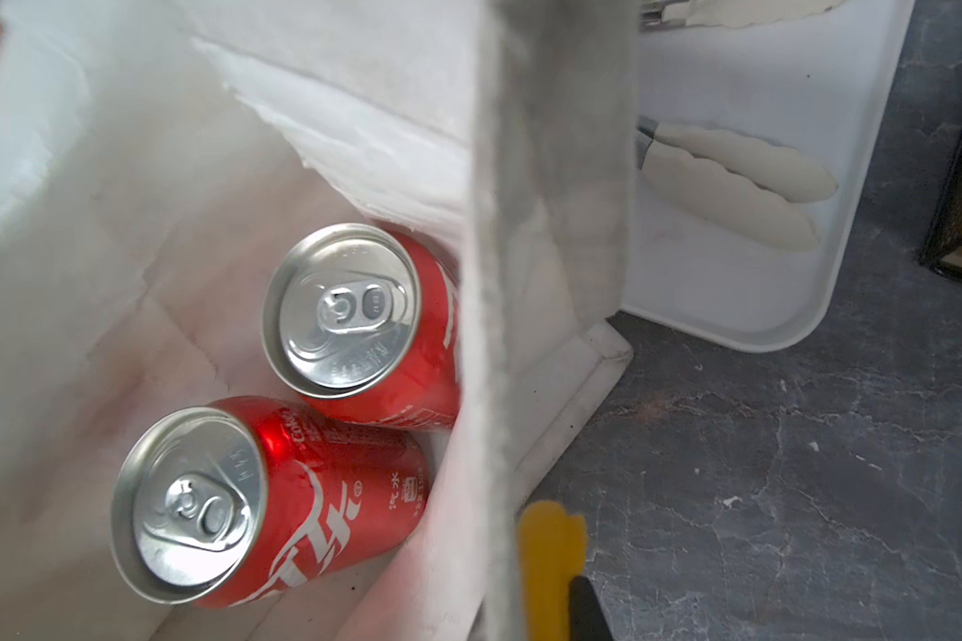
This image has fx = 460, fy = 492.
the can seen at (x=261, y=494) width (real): 63 millimeters
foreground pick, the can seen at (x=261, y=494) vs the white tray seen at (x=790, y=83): the can
